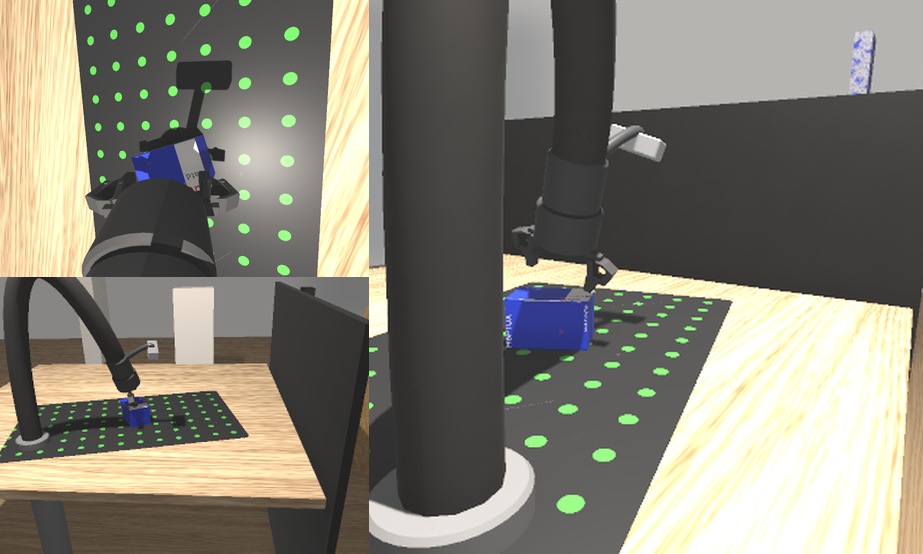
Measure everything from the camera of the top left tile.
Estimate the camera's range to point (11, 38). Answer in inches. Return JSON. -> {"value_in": 13.8}
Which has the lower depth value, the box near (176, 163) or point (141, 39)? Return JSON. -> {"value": "box near (176, 163)"}
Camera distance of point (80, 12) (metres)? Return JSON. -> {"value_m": 0.282}
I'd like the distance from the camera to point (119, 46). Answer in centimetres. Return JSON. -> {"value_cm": 26.4}
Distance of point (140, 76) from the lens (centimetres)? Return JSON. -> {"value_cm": 25.7}
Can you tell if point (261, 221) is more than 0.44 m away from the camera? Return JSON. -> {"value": false}
